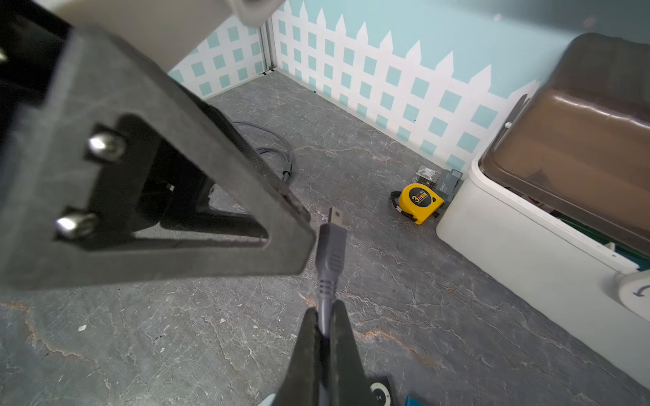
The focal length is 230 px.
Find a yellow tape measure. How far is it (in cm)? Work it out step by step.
Position in the image: (420, 202)
Opposite edges: (403, 215), (426, 186)
Span in pixels = √((426 - 403)² + (215 - 186)²) = 37 px
Real span ≈ 6.0 cm
Depth = focal length · real span / span in pixels = 230 · 6.0 / 37 = 37.3 cm
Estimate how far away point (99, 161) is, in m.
0.062
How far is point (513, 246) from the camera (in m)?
0.250
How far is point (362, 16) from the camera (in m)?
0.442
